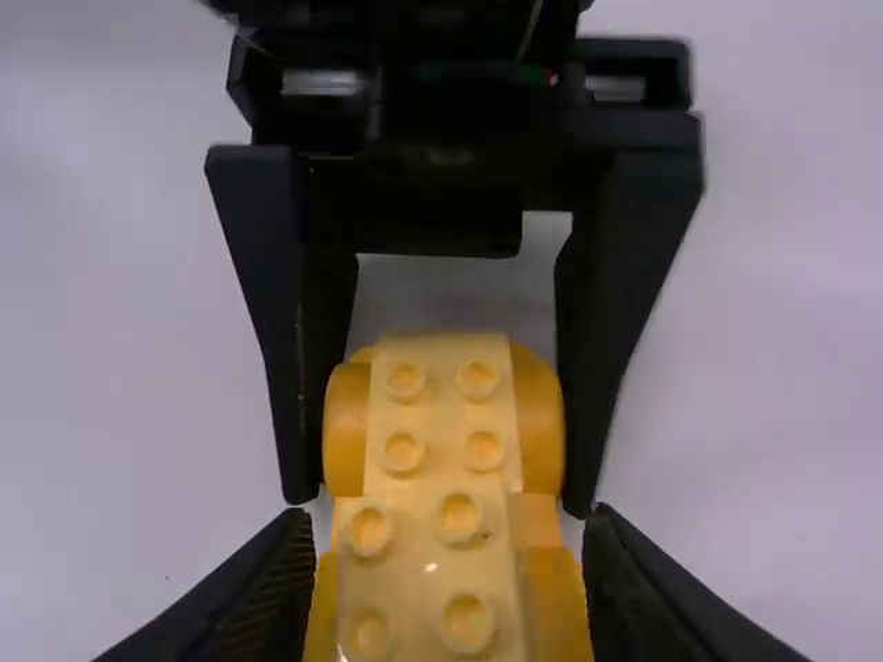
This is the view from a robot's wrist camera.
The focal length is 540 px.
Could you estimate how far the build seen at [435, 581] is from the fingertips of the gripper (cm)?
0.8
